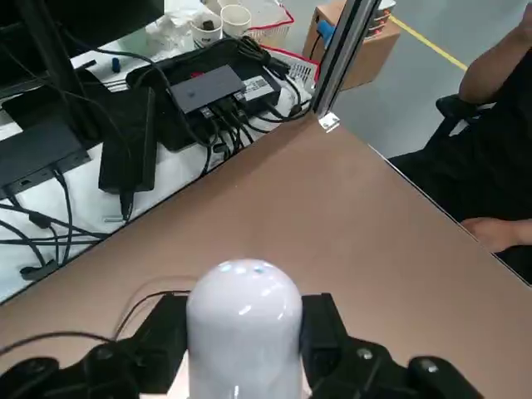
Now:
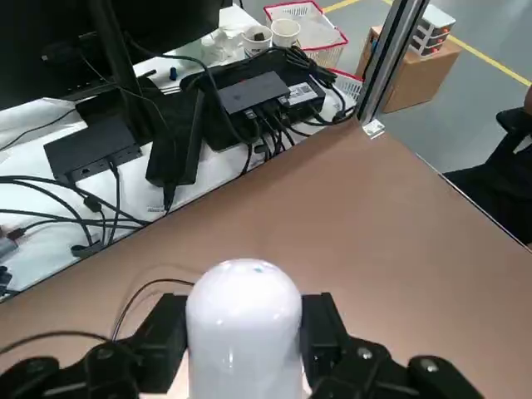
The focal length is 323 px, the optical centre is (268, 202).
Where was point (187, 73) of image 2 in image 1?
[132, 66]
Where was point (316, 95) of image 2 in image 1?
[272, 89]
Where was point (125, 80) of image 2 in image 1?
[64, 80]
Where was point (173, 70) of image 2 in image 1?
[115, 60]
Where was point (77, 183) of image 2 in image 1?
[17, 195]
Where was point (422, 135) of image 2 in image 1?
[368, 116]
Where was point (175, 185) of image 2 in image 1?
[133, 192]
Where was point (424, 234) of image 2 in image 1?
[381, 225]
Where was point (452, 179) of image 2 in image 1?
[400, 166]
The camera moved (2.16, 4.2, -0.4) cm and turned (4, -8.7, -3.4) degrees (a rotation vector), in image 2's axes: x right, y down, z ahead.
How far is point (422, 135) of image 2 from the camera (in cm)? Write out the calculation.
Match in image 1: (368, 116)
Lens distortion: small
Without the rotation = (368, 116) rotated by (-4, 8.7, 3.4) degrees = (427, 143)
Shift in y = 143 - 135 = 8 px, too small to triangulate
Depth by eye ≈ 181.6 cm
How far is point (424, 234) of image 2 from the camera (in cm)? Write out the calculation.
Match in image 1: (381, 225)
Lens distortion: small
Without the rotation = (381, 225) rotated by (-4, 8.7, 3.4) degrees = (438, 259)
Shift in y = 259 - 234 = 25 px
Pixels from centre = 259 - 202 = 57 px
Depth = (focal length · move down - pixels from centre · move ahead) / shift = (323 · 4.2 - 57 · (-0.4)) / 25 = (1356.6 - (-22.8)) / 25 = 1379.4 / 25 = 55.2 cm
